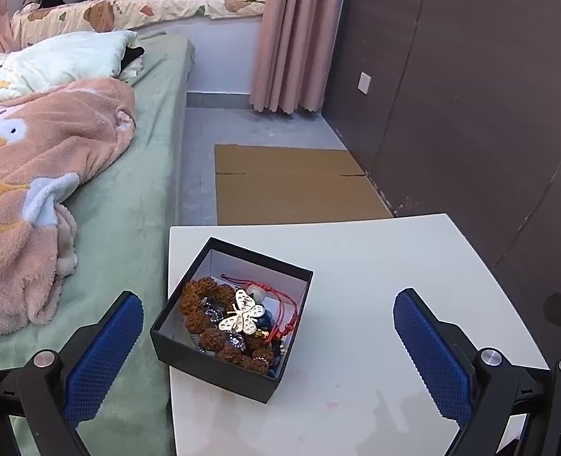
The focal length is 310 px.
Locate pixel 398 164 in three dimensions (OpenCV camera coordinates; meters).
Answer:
(0.477, -0.248, 1.188)

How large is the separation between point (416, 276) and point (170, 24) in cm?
167.8

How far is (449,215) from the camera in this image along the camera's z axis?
3.043 feet

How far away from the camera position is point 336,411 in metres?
0.250

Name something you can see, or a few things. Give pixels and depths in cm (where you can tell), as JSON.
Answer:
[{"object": "open black jewelry box", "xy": [231, 370], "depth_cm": 21.8}, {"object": "bed", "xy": [124, 194], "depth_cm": 41.8}, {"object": "white table", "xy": [369, 414], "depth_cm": 25.1}, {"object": "gold butterfly brooch", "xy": [244, 317], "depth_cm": 26.4}, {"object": "red cord bracelet", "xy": [285, 312]}, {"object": "brown seed-bead bracelet", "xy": [208, 336]}]

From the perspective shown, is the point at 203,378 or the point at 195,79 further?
the point at 195,79

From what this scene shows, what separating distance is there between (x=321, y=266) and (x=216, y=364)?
0.197 metres

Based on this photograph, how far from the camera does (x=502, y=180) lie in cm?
70.8

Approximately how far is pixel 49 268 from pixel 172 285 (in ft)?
0.452

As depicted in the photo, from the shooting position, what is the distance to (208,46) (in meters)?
1.494

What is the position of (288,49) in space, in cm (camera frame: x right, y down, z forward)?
(4.9, -94.6, 148.1)

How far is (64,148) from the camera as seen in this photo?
0.384 metres

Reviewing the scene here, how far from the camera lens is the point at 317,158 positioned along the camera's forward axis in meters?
1.483

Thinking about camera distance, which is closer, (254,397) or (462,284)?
(254,397)

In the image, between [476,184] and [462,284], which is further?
[476,184]

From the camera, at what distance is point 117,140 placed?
497 mm

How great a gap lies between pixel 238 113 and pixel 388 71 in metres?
0.913

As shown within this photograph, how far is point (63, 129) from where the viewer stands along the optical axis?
1.328 feet
